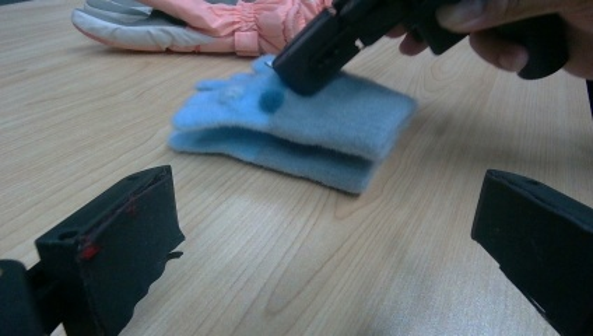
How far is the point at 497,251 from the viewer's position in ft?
0.27

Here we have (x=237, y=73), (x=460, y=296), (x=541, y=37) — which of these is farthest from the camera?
(x=237, y=73)

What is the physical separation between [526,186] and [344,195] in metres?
0.10

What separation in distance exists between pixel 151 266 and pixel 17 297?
29 millimetres

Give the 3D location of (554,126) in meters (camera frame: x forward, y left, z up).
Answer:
(0.243, -0.209, 0.034)

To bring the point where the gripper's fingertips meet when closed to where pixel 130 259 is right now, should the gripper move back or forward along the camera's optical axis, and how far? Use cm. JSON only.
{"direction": "back", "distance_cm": 4.5}

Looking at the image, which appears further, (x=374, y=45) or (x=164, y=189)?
(x=374, y=45)

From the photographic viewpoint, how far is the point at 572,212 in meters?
0.07

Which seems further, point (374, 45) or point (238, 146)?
point (374, 45)

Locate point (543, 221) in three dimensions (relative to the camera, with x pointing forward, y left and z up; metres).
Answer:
(0.068, -0.056, -0.012)

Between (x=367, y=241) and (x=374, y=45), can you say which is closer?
(x=367, y=241)

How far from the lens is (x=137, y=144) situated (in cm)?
19.0

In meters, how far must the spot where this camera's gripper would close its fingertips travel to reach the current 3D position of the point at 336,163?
0.06

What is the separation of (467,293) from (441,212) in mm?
46

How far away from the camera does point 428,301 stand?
129 millimetres

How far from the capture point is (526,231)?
7.3cm

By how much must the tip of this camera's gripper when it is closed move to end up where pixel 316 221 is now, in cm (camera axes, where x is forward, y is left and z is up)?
(4.2, -0.1, -2.0)

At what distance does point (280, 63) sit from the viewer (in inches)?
6.03

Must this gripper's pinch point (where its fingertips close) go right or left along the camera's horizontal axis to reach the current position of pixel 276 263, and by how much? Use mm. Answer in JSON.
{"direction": "left", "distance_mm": 19}

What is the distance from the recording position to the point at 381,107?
0.521 feet

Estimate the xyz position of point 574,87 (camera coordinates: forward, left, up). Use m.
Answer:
(0.301, -0.277, 0.081)

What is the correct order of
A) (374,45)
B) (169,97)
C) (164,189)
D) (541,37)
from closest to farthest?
1. (164,189)
2. (541,37)
3. (169,97)
4. (374,45)

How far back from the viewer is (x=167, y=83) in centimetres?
24.9

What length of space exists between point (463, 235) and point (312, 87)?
110 mm

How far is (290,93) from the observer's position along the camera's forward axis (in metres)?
0.16

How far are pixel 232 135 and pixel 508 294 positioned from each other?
0.525 ft

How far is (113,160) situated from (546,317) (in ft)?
0.66
